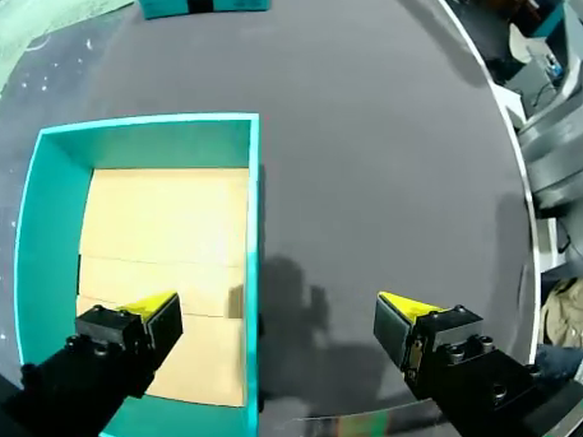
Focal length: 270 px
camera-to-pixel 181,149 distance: 31.5 centimetres
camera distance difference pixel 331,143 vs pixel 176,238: 6.5 centimetres
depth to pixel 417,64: 49.6 centimetres
